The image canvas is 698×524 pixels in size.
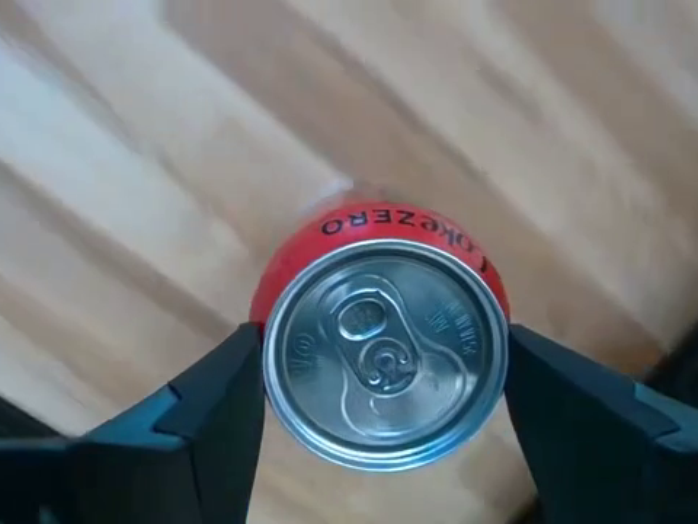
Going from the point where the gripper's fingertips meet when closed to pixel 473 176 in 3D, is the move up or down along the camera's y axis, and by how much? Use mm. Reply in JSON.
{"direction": "up", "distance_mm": 59}

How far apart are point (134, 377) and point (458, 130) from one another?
0.640 feet

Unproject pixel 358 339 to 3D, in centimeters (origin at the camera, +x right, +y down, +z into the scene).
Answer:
(0.2, 1.7, 10.3)

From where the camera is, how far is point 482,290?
10.1 centimetres

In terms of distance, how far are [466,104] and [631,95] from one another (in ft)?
0.27

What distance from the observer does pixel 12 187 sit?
20.5 cm

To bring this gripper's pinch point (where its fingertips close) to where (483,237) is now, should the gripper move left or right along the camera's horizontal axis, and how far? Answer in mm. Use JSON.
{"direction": "right", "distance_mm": 56}

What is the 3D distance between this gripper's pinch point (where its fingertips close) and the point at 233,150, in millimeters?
138

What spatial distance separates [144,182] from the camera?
0.21 m

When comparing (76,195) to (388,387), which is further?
(76,195)

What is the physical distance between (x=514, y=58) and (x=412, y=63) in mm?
48

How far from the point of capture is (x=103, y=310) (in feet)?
0.72

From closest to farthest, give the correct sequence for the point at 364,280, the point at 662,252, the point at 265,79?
the point at 364,280 → the point at 265,79 → the point at 662,252

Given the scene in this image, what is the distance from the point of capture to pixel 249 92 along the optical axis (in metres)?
0.21

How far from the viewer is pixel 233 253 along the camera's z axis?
0.22m

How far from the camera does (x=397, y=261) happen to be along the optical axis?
3.97 inches

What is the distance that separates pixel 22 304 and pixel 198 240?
86 mm

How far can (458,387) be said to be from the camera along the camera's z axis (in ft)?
0.34

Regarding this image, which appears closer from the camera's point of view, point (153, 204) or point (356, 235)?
point (356, 235)

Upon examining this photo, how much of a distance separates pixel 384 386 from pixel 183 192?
5.82 inches

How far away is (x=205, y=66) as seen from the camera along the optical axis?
203mm

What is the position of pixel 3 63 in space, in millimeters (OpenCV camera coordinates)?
(-143, -82, 194)

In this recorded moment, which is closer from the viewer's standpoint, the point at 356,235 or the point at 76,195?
the point at 356,235

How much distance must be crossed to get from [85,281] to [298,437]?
0.16 meters

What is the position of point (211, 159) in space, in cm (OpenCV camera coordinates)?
(-6.1, -4.6, 21.1)

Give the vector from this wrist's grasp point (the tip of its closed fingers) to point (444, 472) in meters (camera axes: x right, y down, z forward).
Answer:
(0.042, 0.097, 0.151)

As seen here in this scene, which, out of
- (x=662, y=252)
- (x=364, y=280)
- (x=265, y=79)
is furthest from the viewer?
(x=662, y=252)
